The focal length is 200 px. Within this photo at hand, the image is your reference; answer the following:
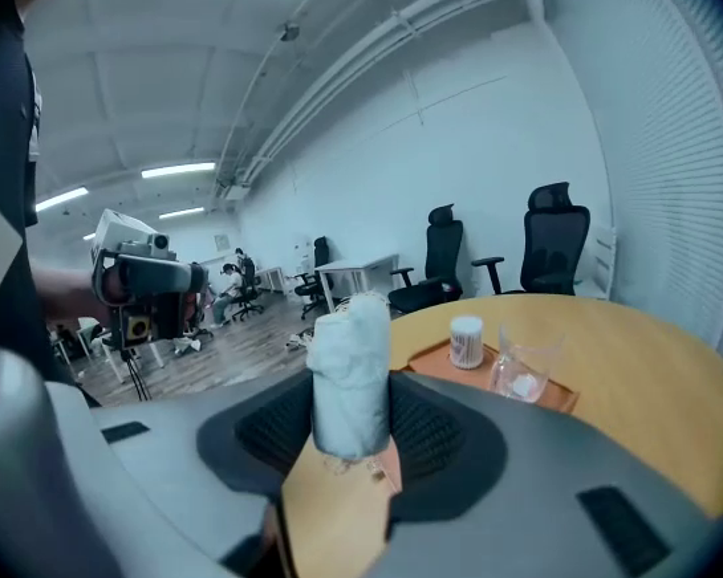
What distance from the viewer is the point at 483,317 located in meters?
0.560

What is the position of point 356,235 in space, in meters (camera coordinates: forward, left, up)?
(2.616, 0.071, 0.726)

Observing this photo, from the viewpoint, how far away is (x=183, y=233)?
4601 mm

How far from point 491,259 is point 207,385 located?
275.8 cm

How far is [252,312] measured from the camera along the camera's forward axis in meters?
3.896

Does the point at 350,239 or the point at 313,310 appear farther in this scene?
the point at 313,310

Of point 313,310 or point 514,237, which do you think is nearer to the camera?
point 514,237

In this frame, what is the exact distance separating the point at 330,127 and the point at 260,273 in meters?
3.495

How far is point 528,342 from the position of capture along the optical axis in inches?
15.34

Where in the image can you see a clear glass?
(520, 363)

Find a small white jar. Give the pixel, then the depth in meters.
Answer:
(466, 338), 0.289 meters

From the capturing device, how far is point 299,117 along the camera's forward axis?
1.928m

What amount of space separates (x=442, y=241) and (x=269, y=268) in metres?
4.205

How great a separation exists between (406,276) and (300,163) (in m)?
2.645

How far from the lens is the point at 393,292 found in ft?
6.155

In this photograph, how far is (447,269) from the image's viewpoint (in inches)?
61.95

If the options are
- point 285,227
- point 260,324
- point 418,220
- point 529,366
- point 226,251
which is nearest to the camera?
point 529,366

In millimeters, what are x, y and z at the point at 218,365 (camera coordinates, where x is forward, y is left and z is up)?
(1989, 1684, -931)

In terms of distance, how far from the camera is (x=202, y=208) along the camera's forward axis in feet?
14.316
